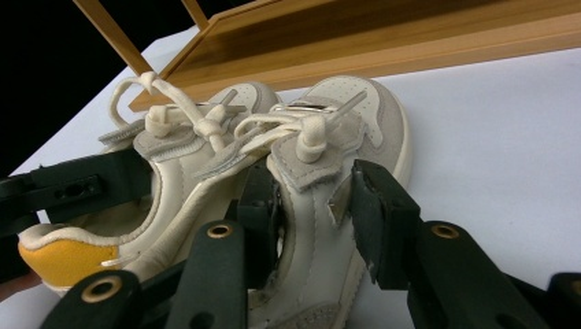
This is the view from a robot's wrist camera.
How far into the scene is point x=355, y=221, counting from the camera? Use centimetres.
9.3 cm
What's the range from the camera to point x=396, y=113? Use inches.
6.5 in
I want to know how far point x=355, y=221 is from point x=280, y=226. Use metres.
0.024 m
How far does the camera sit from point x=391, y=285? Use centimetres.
7.5 cm
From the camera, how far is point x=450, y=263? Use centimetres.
6.0 cm
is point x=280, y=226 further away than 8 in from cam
nope
